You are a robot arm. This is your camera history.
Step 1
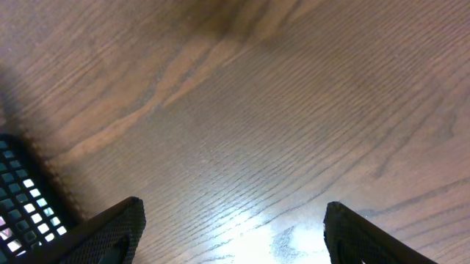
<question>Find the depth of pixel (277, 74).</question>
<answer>0.239m</answer>
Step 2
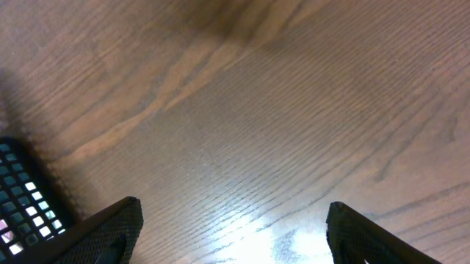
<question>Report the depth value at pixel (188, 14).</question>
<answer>0.242m</answer>
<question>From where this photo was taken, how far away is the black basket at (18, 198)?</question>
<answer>0.231m</answer>
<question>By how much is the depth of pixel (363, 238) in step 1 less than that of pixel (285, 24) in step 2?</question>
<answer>0.168m</answer>
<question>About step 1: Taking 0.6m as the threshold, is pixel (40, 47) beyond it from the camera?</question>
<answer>no</answer>
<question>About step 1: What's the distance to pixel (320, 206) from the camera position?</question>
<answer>0.249m</answer>
